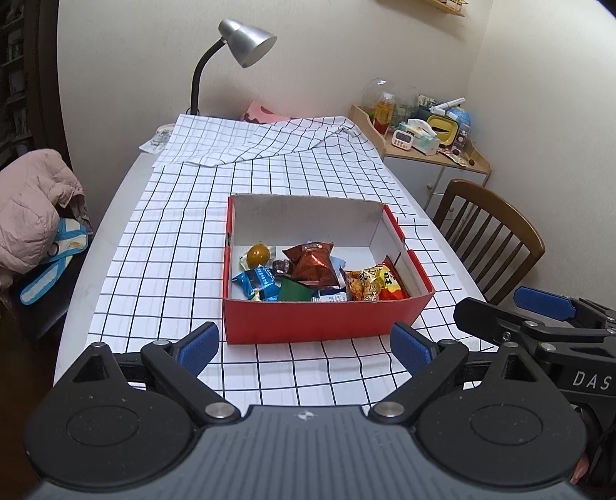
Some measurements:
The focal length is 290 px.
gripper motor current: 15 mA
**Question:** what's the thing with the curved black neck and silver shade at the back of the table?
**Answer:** a desk lamp

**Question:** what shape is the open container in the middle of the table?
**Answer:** It's a rectangular box.

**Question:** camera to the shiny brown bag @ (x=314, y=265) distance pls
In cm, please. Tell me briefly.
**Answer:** Somewhere near 43.6 cm.

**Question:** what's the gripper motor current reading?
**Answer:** 15 mA

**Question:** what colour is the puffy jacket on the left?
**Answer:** pale pink

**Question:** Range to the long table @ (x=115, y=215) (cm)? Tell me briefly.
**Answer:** Roughly 52.5 cm.

